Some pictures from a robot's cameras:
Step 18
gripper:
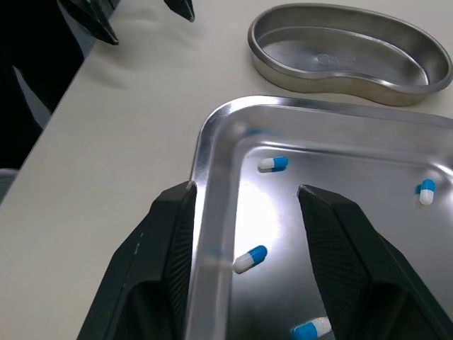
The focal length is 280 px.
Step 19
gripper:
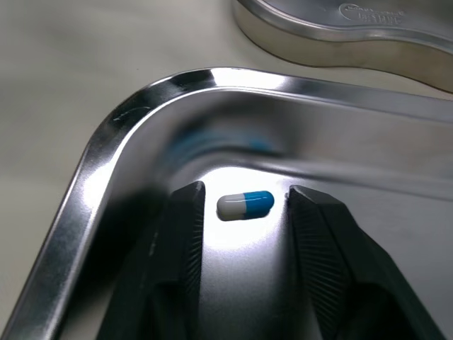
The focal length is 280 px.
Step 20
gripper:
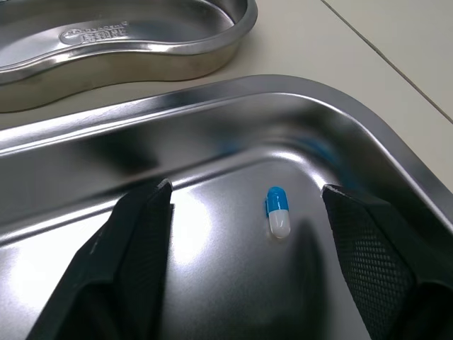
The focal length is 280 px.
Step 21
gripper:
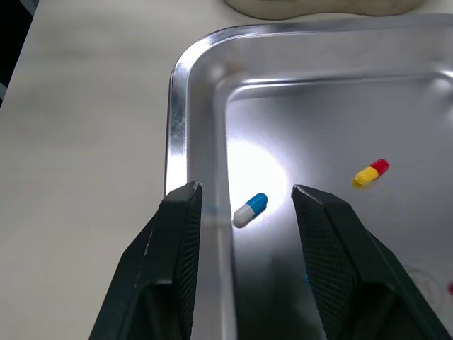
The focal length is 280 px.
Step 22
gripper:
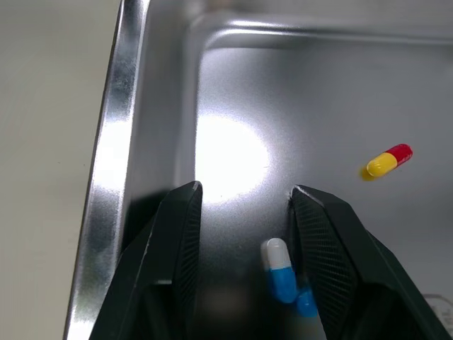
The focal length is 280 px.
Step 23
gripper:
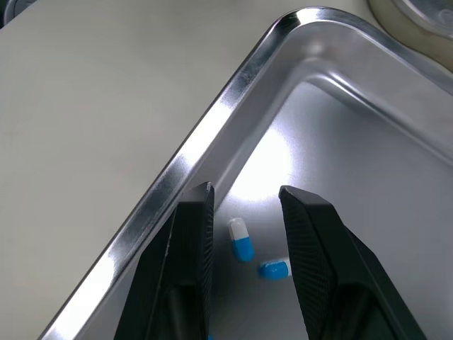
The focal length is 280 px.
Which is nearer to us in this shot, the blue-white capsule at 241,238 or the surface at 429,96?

blue-white capsule at 241,238

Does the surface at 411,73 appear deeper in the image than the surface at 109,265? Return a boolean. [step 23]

true

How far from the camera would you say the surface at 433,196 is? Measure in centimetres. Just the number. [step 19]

11.4

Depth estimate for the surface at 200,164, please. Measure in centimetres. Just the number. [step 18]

17.0

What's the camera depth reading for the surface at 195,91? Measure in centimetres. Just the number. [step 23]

15.2

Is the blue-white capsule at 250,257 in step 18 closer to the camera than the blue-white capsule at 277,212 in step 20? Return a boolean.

false

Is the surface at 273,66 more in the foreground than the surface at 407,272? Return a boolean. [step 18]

false

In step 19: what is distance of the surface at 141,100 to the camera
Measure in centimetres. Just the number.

9.5

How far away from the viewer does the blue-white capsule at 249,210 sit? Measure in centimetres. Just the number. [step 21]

14.7

